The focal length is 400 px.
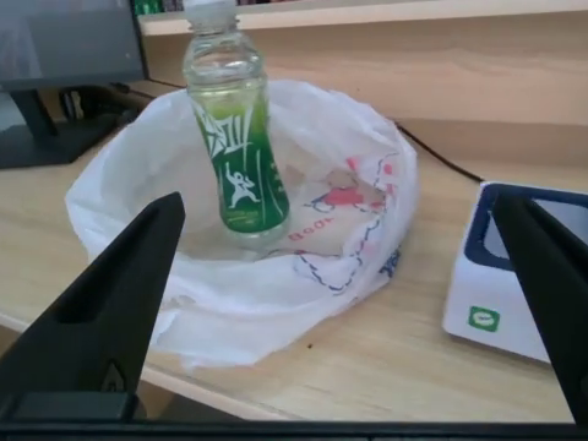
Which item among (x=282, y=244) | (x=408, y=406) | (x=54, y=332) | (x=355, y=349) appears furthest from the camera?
(x=282, y=244)

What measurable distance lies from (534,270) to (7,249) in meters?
0.532

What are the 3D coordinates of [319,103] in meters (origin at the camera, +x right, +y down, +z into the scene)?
(0.027, -0.130, 0.442)

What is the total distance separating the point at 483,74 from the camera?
0.547 meters

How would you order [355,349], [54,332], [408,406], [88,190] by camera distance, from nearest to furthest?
[54,332], [408,406], [355,349], [88,190]

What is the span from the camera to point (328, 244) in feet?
1.267

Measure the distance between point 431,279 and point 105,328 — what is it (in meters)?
0.291

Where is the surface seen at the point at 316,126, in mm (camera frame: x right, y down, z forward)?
(25, -106, 451)

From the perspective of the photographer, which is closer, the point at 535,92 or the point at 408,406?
the point at 408,406

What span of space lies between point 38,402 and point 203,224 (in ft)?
1.215

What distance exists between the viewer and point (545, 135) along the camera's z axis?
51.7 cm

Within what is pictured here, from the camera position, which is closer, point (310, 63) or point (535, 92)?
point (535, 92)

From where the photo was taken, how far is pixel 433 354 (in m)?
0.267

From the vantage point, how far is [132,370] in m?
0.088

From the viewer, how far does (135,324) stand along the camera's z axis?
0.296 feet

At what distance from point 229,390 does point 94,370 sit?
8.33 inches

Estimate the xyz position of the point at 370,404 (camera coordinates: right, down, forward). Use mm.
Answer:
(47, 115, 246)

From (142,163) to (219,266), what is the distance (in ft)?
0.451

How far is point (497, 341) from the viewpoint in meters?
0.255

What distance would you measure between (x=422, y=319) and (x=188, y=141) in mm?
280

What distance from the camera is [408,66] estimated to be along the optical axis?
0.584 m

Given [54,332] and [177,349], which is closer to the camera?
[54,332]

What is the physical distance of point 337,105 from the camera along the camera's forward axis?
436 mm
